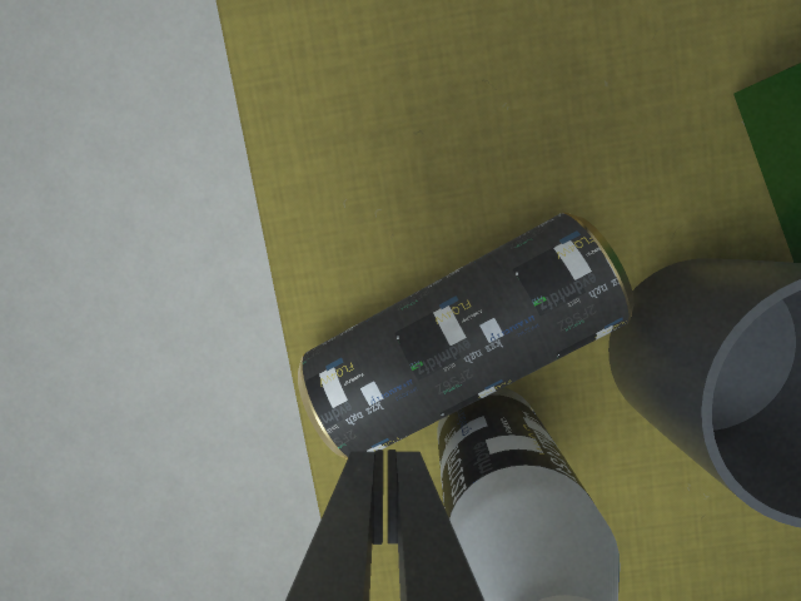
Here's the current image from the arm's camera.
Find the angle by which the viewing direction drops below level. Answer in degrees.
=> 82 deg
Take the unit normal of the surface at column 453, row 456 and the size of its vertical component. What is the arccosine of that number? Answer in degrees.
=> 90 deg
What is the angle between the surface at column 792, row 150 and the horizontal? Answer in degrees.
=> 90 deg
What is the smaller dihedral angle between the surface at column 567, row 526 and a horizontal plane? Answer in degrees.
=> 66 deg
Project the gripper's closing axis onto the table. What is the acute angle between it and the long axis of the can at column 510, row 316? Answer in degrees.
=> 29 deg
